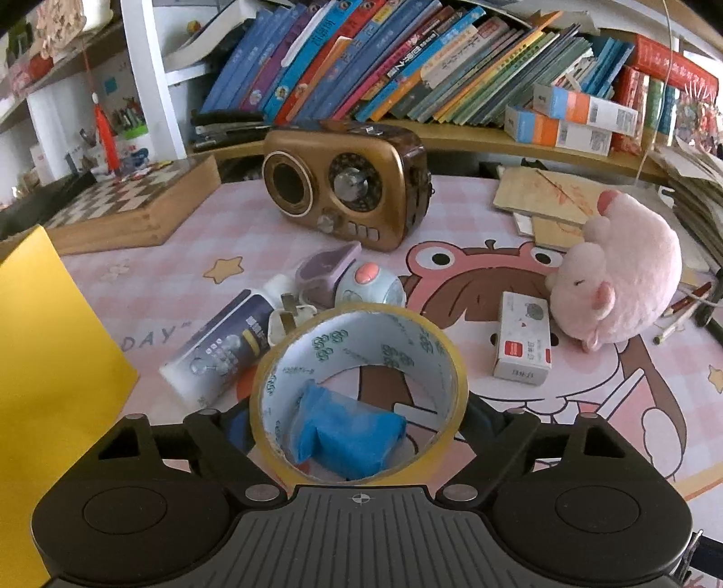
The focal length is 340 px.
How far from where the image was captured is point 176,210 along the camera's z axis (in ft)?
1.015

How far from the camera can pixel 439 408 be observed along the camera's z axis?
152mm

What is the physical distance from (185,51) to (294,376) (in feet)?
1.449

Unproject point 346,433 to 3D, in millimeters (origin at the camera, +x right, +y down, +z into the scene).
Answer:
(-7, 49, 129)

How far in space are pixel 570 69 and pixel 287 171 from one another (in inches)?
15.63

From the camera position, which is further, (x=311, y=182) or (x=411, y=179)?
(x=311, y=182)

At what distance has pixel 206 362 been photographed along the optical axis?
0.501 ft

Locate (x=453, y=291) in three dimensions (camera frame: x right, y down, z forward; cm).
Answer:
(5.9, -1.3, 21.7)

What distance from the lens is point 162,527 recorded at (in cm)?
4.3

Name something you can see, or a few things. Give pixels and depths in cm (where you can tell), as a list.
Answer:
- round gadget (368, 290): 16.8 cm
- pink plush (624, 276): 14.1 cm
- small box (524, 339): 16.6 cm
- yellow box wall (50, 362)
- brown radio (348, 181): 21.3 cm
- purple case (326, 272): 17.2 cm

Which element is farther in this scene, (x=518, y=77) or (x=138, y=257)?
(x=518, y=77)

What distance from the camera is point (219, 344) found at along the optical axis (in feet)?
0.523

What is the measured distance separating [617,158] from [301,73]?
0.435 m

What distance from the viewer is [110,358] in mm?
156

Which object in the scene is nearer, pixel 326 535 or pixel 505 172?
pixel 326 535

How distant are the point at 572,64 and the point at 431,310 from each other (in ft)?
1.337

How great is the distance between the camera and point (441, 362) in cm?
13.4

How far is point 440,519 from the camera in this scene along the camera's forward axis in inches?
2.01
